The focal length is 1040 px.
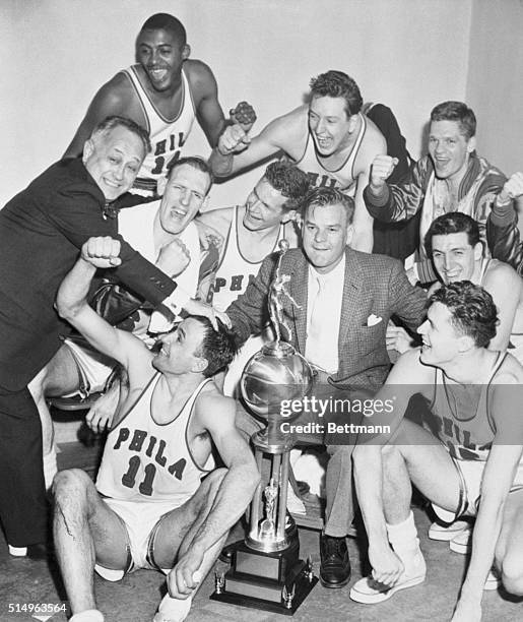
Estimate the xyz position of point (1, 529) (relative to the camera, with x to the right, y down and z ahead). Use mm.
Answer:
(-991, 830, 3945)

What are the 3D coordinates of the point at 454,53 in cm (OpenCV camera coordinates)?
(103, -137, 550)

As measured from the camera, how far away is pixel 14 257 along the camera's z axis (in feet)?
11.8

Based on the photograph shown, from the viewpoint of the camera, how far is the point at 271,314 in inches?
132

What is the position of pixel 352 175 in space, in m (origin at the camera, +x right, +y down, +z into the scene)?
(0.40, -0.59, 4.52)

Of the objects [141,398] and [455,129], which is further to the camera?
[455,129]

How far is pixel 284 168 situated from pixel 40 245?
42.7 inches

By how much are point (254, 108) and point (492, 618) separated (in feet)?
9.45

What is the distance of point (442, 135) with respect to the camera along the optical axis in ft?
14.2

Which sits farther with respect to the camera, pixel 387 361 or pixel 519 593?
pixel 387 361

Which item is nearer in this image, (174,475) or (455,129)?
(174,475)

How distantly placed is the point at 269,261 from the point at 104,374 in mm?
794

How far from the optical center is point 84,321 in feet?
11.6

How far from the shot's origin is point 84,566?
305cm

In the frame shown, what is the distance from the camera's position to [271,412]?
326 cm

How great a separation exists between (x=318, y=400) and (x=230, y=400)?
0.48 metres

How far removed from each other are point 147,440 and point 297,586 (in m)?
0.68

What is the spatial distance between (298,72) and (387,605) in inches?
113

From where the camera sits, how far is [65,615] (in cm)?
321

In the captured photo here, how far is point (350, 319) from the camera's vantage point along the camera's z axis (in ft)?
12.3

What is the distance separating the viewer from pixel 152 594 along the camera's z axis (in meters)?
3.40
